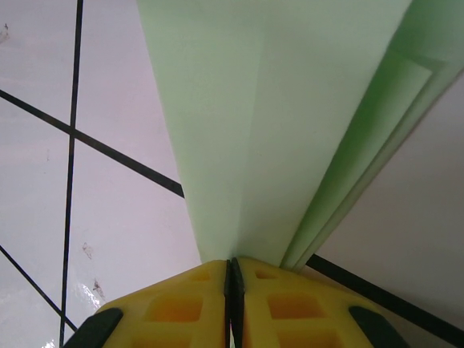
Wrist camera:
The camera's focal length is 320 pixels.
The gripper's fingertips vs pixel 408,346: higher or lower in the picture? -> higher
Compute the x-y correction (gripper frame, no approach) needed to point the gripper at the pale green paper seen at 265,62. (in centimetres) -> right: 0.7 cm, up: 5.9 cm
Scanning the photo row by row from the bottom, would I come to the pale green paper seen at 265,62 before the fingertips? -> no
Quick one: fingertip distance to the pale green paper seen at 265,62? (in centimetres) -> 6.0 cm
